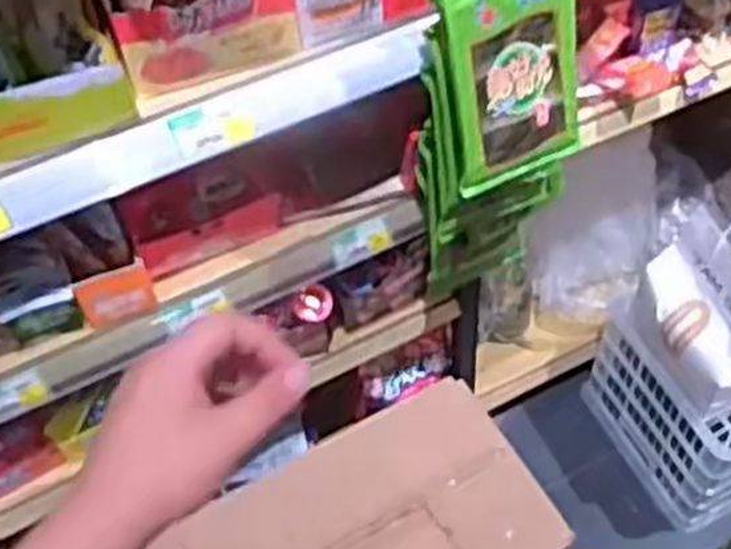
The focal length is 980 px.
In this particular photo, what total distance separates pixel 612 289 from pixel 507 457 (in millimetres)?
443

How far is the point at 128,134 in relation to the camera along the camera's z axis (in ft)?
2.995

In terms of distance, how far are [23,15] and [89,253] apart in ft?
0.744

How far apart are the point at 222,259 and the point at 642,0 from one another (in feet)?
2.024

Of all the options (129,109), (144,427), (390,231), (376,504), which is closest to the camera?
(144,427)

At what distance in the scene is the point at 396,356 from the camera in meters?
1.588

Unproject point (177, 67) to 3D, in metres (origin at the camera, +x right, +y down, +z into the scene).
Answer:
(-0.160, -0.179, 0.909)

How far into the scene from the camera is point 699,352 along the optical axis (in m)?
1.439

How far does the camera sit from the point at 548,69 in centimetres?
93.6

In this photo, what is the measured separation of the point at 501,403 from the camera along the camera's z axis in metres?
1.862

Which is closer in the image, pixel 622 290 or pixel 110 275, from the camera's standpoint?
pixel 110 275

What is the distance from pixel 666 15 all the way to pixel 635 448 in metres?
0.849

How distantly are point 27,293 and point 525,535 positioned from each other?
755 mm

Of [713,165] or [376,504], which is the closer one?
[376,504]

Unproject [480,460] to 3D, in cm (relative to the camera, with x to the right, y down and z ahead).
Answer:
(17.6, 28.5, 147.0)

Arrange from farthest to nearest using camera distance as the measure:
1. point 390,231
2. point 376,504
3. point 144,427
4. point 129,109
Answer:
point 376,504, point 390,231, point 129,109, point 144,427

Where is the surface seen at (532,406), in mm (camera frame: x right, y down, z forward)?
(330, 260, 1895)

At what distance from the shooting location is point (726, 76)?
1.288 m

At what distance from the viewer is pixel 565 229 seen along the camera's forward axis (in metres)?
1.678

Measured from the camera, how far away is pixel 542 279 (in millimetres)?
1745

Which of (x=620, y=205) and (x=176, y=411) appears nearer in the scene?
(x=176, y=411)

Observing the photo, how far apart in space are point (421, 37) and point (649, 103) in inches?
17.30

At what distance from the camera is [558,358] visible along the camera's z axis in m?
1.814
